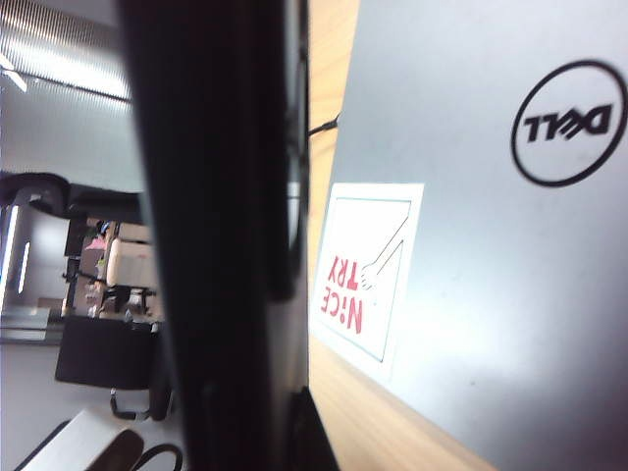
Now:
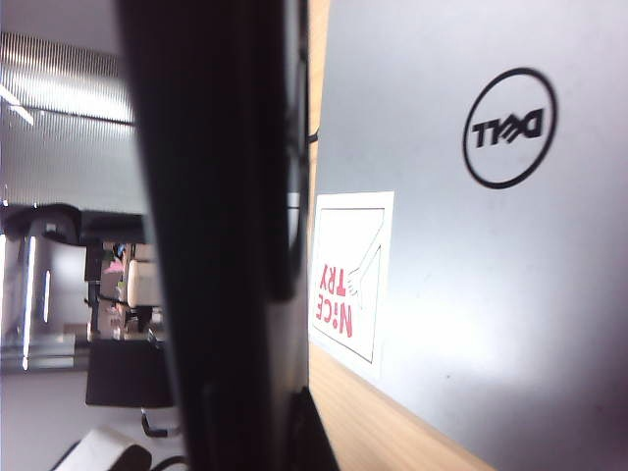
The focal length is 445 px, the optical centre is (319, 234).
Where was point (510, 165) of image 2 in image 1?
[567, 162]
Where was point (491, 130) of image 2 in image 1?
[546, 124]
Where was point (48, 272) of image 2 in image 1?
[28, 242]
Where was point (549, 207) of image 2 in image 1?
[612, 210]
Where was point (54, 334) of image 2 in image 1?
[28, 306]
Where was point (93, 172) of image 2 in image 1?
[84, 145]
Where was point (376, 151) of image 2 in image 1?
[405, 141]
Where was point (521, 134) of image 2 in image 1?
[583, 130]
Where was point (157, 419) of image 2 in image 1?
[128, 401]
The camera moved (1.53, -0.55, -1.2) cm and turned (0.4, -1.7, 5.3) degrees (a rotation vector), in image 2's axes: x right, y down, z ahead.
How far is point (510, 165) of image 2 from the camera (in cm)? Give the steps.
Same point in image 1: (567, 162)
Lens distortion: small
Without the rotation = (567, 162) rotated by (-0.4, 1.7, -5.3) degrees = (576, 140)
Disparity in x = 576 - 510 = 66 px
Pixels from centre = 576 - 319 = 257 px
Depth = (focal length * move right - pixels from centre * move ahead) / disparity = (445 * 1.53 - 257 * (-1.2)) / 66 = (680.85 - (-308.4)) / 66 = 989.25 / 66 = 15.0 cm
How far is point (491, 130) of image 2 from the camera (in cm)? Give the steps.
Same point in image 1: (546, 124)
Lens distortion: small
Without the rotation = (546, 124) rotated by (-0.4, 1.7, -5.3) degrees = (551, 104)
Disparity in x = 551 - 491 = 60 px
Pixels from centre = 551 - 319 = 232 px
Depth = (focal length * move right - pixels from centre * move ahead) / disparity = (445 * 1.53 - 232 * (-1.2)) / 60 = (680.85 - (-278.4)) / 60 = 959.25 / 60 = 16.0 cm
